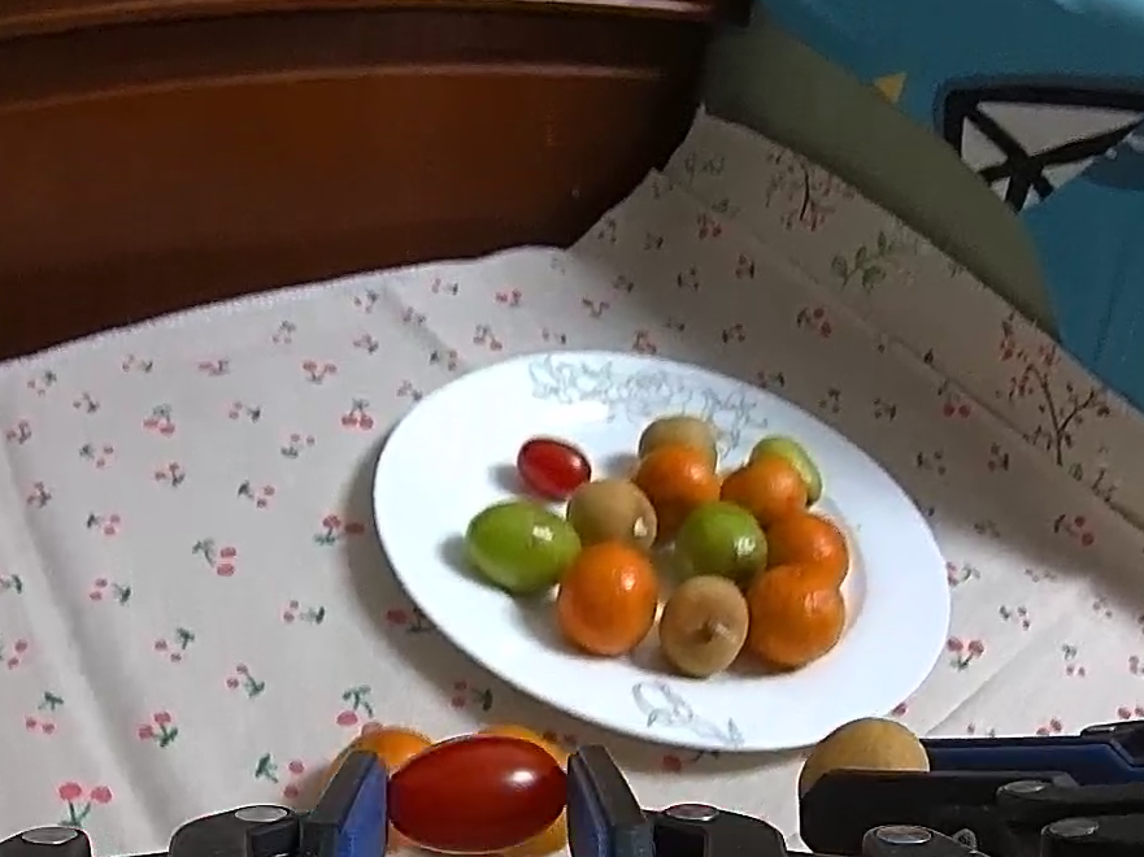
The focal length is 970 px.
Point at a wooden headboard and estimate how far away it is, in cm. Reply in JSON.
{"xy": [61, 148], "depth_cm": 36.8}
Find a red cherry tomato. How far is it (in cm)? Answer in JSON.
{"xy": [551, 465], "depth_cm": 33.5}
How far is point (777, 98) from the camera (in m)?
0.45
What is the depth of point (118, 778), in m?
0.24
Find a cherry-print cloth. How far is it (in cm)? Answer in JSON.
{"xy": [96, 587], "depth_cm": 28.8}
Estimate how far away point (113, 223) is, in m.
0.40
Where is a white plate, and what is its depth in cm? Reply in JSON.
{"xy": [451, 453], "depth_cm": 34.4}
